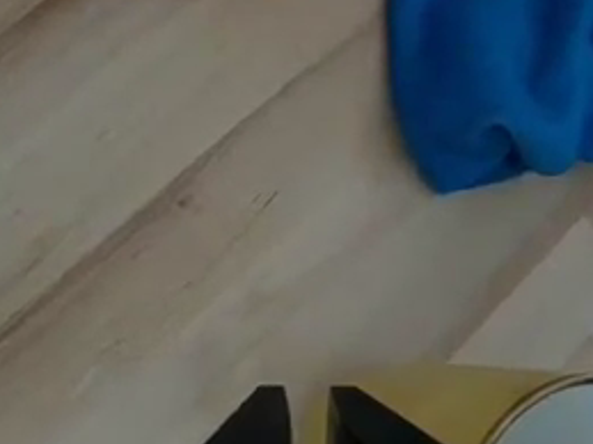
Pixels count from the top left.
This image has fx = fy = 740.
Between pixel (486, 337) and pixel (182, 220), which is nearer the lens? Tell me briefly.
Out of pixel (182, 220) and pixel (486, 337), closest to the camera is pixel (182, 220).
Can you tell me which is farther away, pixel (401, 122) or pixel (56, 204)? Tell me briefly.
Between pixel (401, 122) and pixel (56, 204), the greater distance from the camera belongs to pixel (401, 122).
Could you work out the distance between pixel (154, 319) and pixel (401, 122)? Tell me briefly.
Between pixel (154, 319) and pixel (401, 122), the distance is 0.135 meters.
